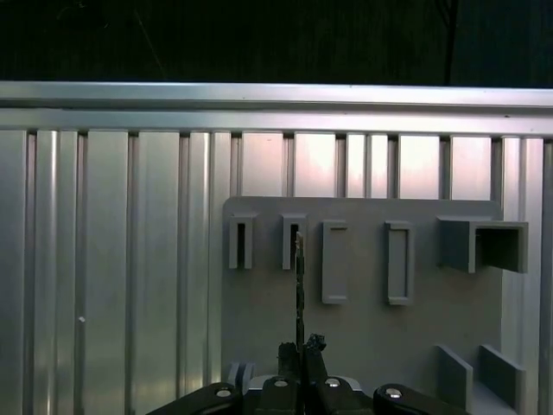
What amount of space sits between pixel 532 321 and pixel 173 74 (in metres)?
1.056

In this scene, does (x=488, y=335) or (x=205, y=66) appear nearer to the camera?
(x=488, y=335)

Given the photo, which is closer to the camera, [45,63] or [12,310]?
[12,310]

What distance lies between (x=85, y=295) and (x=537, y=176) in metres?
0.357

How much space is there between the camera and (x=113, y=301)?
0.850 feet

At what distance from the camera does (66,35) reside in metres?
1.041

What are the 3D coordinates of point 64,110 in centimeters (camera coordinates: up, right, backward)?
(7.9, -16.3, -26.2)

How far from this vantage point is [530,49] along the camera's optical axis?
105.0cm

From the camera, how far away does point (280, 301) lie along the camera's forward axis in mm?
253

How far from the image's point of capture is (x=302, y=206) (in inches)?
9.94

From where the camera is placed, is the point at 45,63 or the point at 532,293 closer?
the point at 532,293

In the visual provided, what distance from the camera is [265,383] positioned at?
11.8cm

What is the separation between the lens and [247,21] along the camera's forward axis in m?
1.038

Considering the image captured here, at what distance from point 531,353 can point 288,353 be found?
0.217m

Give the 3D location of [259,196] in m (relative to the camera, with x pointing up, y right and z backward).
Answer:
(0.011, -0.011, -0.254)

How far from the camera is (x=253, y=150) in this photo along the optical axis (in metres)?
0.259

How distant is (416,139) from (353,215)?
2.98 inches

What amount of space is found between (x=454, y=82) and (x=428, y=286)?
1.008 m

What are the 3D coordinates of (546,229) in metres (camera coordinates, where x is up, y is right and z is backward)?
(-0.013, 0.208, -0.259)

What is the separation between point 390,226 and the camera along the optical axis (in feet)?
0.794

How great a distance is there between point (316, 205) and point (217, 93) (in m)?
0.113
